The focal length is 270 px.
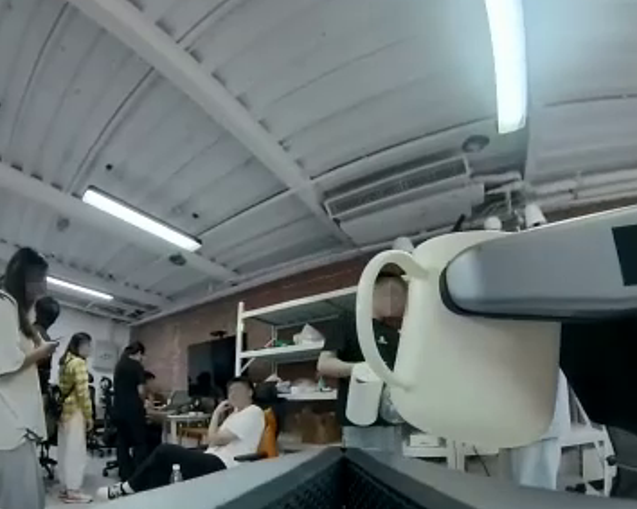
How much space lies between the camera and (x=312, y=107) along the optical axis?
6.852 ft

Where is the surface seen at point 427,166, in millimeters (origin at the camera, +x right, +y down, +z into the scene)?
(923, -794, 2273)

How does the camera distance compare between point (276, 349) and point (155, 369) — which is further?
point (155, 369)

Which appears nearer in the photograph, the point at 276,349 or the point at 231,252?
the point at 276,349

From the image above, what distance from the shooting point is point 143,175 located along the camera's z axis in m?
2.556

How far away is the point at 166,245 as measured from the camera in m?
3.535

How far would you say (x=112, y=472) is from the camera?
7.843 ft

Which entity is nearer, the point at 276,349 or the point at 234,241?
the point at 276,349

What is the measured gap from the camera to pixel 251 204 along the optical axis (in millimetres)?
3108

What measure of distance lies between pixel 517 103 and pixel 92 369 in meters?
8.034

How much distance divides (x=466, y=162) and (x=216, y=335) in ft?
12.016

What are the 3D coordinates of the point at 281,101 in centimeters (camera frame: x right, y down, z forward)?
(-28.9, -118.2, 204.1)

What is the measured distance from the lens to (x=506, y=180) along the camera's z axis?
228.5cm

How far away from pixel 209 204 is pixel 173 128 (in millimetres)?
1011

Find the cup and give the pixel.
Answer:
[456,351]

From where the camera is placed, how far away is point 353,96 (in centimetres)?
200.4

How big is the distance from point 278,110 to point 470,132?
1.604 meters

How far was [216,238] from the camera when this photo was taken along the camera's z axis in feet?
12.012
